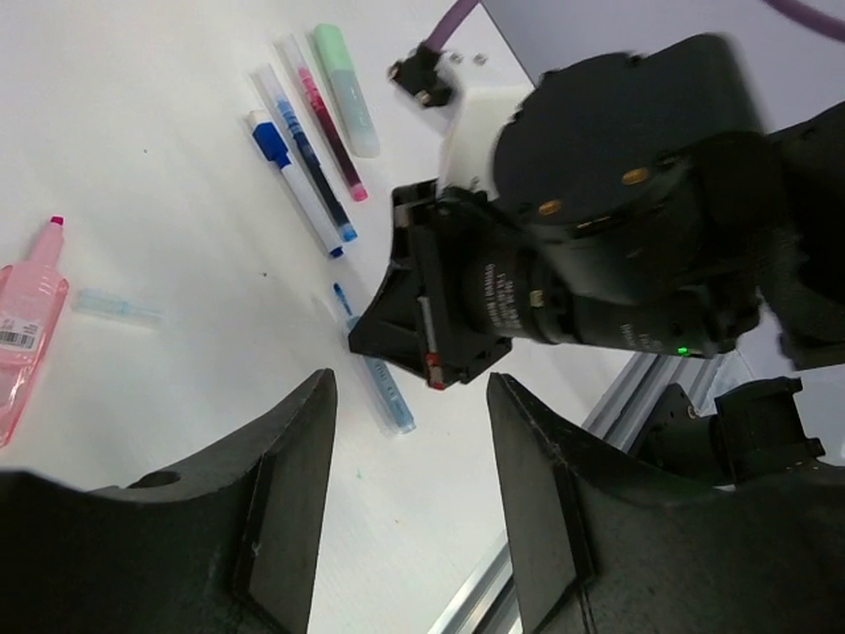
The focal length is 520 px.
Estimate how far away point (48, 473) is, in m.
0.220
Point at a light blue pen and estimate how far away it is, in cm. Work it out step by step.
Location: (268, 78)
Endpoints: (263, 68), (352, 240)
Size in the image = sqrt((352 - 263)^2 + (240 - 68)^2) = 194 px
Real size: about 14.7 cm
Depth = focal length * real size / size in the image = 520 * 14.7 / 194 = 39.4 cm
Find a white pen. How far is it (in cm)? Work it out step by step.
Location: (266, 132)
Endpoints: (252, 111), (339, 255)
Size in the image = sqrt((339 - 252)^2 + (255 - 111)^2) = 168 px
Real size: about 11.6 cm
Depth = focal length * real size / size in the image = 520 * 11.6 / 168 = 35.9 cm
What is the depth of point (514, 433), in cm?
11.6
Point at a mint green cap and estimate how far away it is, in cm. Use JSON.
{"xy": [330, 42], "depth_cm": 41.4}
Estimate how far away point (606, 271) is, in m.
0.150
